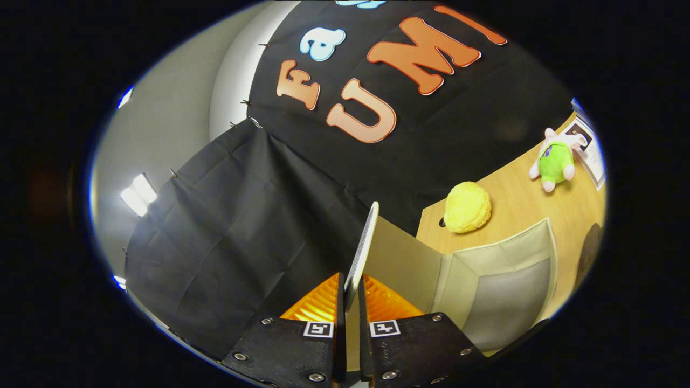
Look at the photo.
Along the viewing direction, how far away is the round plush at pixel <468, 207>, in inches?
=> 15.5
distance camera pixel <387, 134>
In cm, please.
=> 70.5
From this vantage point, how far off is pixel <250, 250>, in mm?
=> 741
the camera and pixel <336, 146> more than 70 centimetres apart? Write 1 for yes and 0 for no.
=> 1
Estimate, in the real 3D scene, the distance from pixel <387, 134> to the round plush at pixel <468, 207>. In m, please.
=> 0.489
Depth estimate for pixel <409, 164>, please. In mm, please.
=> 754
